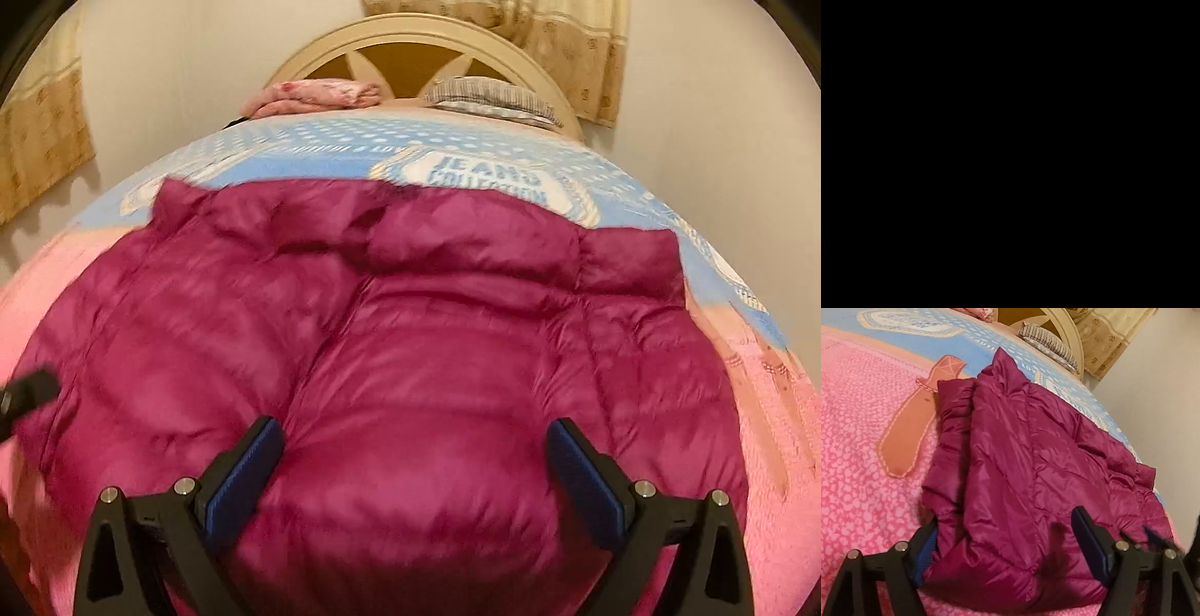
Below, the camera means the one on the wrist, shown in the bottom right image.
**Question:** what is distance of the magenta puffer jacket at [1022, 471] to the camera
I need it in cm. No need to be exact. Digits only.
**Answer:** 12

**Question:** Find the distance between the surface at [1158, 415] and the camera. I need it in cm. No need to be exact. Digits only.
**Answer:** 125

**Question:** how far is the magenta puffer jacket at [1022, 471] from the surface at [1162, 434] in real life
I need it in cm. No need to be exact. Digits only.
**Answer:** 170

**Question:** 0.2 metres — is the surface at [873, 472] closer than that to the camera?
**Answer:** Yep

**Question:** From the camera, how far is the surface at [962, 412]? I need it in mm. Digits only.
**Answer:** 139

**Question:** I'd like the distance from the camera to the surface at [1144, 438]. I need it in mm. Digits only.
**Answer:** 1370

